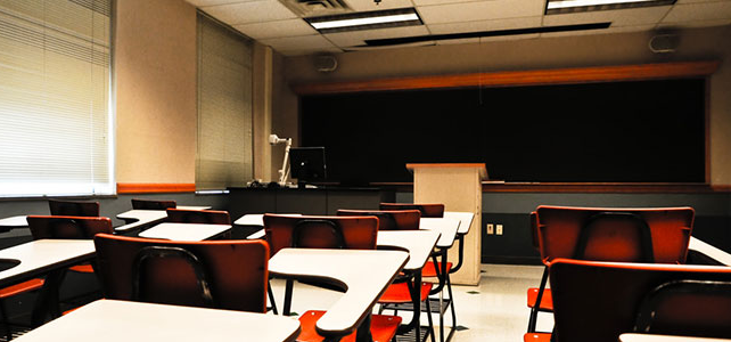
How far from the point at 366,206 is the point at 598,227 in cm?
325

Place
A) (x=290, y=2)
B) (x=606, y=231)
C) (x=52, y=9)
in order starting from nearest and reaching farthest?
1. (x=606, y=231)
2. (x=52, y=9)
3. (x=290, y=2)

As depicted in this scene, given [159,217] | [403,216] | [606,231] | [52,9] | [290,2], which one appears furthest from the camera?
[290,2]

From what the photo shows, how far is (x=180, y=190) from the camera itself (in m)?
5.04

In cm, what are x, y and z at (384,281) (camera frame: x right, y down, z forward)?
(4, 25, 114)

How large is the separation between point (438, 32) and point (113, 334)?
583 cm

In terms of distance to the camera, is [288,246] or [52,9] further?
[52,9]

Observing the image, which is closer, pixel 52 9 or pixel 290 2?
pixel 52 9

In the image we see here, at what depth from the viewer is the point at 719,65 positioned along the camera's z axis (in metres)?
5.83

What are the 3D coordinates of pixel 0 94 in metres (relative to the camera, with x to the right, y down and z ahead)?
(-2.46, -0.52, 3.32)

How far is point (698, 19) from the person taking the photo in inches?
224

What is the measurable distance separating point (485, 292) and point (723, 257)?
3.08 metres

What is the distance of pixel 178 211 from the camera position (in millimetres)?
2791

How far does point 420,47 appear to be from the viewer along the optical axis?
22.1 feet

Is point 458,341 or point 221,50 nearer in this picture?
point 458,341

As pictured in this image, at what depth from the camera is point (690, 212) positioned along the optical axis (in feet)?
6.25

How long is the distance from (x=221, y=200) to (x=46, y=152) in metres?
2.18

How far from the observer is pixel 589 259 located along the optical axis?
1966 mm

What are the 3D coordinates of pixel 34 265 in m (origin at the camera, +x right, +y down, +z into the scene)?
(-0.87, 0.25, 1.29)

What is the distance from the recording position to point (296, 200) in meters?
5.32

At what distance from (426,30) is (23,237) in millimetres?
4607

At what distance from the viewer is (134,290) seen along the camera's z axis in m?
1.11

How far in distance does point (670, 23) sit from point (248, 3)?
4.67 meters
